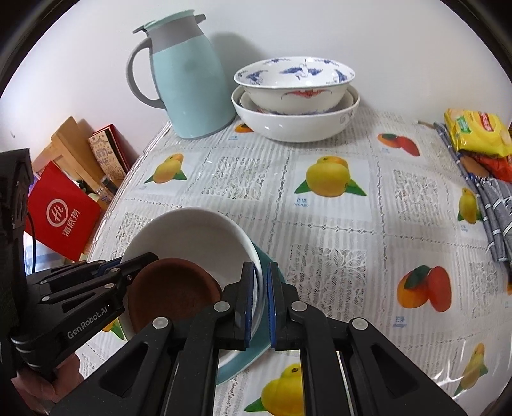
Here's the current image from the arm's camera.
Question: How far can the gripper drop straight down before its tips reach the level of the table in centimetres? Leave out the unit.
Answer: 5.5

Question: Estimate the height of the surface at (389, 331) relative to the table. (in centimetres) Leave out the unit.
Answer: 0.0

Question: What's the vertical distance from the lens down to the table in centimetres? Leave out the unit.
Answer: 18.4

